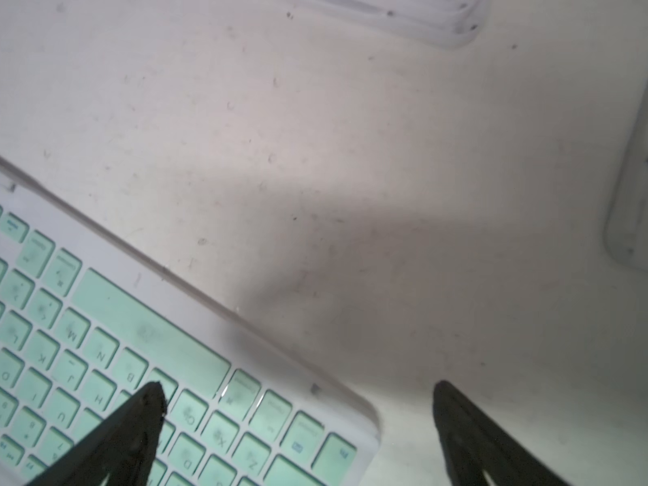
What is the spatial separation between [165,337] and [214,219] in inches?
2.31

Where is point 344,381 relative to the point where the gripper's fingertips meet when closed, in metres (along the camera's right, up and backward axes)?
(0.018, -0.010, -0.034)

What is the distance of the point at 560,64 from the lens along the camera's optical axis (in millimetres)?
133

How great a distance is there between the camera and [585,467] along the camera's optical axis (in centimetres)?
13.2

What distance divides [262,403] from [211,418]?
0.026 meters

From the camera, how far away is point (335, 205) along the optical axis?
129 mm

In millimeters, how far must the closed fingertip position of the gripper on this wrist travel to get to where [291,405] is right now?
40

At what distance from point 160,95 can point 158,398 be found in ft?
0.410

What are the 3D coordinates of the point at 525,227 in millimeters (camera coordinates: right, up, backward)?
(89, 7, -132)

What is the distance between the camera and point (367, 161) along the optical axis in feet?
0.424

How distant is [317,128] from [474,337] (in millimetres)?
114

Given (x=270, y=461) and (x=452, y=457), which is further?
(x=270, y=461)

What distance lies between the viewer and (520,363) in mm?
132

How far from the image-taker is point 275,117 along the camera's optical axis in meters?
0.128

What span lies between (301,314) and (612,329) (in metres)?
0.136

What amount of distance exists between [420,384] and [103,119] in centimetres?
19.3

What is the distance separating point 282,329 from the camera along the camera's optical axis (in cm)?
12.8

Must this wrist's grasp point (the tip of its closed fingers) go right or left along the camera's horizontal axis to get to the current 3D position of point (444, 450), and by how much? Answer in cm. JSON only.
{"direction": "right", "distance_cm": 4.7}

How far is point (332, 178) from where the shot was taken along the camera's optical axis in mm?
129

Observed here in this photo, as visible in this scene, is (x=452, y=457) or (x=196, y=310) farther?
(x=196, y=310)

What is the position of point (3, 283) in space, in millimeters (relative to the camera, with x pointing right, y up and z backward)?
(-163, -19, -123)

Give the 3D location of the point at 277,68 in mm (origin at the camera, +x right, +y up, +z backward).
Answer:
(-23, 78, -128)

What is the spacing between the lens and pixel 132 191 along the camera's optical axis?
4.93 inches

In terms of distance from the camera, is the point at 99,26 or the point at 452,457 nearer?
the point at 452,457

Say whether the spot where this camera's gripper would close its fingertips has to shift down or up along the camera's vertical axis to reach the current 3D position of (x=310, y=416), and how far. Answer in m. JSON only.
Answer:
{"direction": "down", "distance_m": 0.026}
